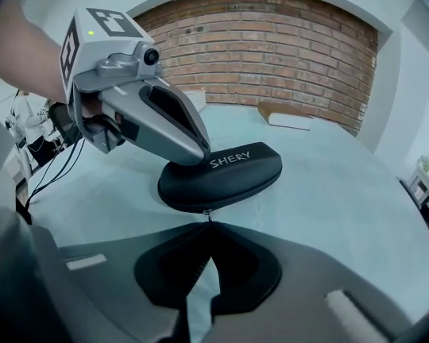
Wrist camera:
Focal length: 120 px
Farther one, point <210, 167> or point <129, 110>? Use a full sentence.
Measured from the camera, the farther of point <210, 167> and point <129, 110> is point <210, 167>.
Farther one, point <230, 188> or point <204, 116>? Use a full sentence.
Measured from the camera, the farther of point <230, 188> and point <204, 116> is point <204, 116>.
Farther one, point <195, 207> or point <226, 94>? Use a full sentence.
Measured from the camera, the farther of point <195, 207> and point <226, 94> is point <226, 94>.
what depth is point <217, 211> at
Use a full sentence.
Looking through the camera, point <217, 211> is about 14.6 centimeters away.
